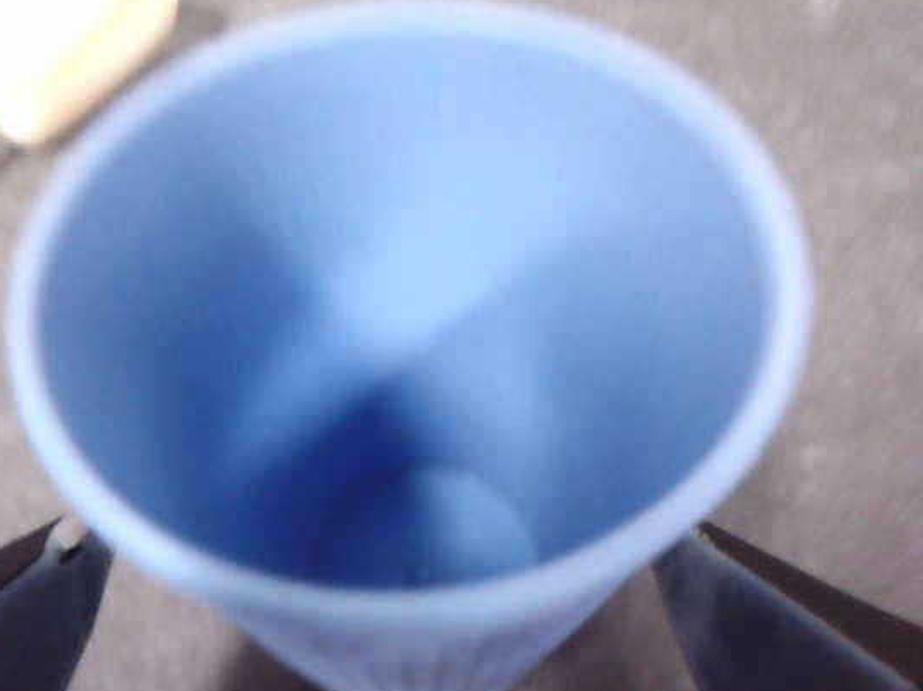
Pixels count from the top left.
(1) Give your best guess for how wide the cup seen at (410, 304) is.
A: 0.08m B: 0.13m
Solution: A: 0.08m
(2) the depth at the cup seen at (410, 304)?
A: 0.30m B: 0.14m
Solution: B: 0.14m
